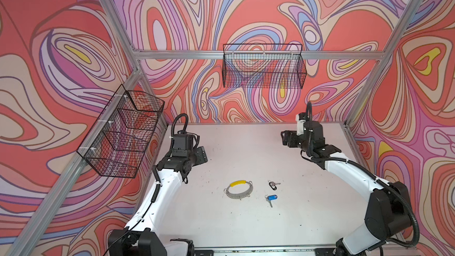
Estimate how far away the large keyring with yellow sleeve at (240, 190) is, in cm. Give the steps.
Actual span ≈ 13.6 cm
Endpoints: (227, 195), (253, 184)
Span in the image = √((253 − 227)² + (195 − 184)²) = 28 px
Focal length ≈ 190 px
Distance from the camera = focal length × actual span ÷ span in the image = 190 × 13.6 ÷ 28 = 92.3 cm
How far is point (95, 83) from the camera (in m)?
0.704
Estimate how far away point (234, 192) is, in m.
0.937
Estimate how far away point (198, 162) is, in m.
0.747
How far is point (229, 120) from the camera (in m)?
1.268
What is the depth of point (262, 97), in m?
1.148
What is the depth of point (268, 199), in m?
0.910
